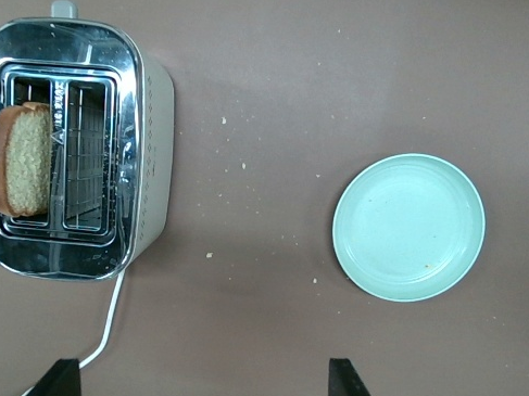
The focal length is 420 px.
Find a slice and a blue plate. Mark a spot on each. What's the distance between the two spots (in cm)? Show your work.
Slice: pixel (17, 147), depth ≈ 36.4 cm
Blue plate: pixel (408, 222), depth ≈ 56.2 cm
Offset across the image ≈ 42.9 cm
Depth offset = 56.2 − 36.4 = 19.8 cm
Total distance = √(offset across the image² + depth offset²) = √(42.9² + 19.8²) = 47.2 cm
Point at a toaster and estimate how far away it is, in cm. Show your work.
Position in the image: (106, 92)
Opposite edges: (77, 18), (77, 279)
Size in the image = 279 − 18 = 261 px
Physical size ≈ 24.1 cm
Distance from the camera = focal length × physical size ÷ size in the image = 420 × 24.1 ÷ 261 = 38.8 cm
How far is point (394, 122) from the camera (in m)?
0.550
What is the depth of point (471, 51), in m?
0.534
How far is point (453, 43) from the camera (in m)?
0.534
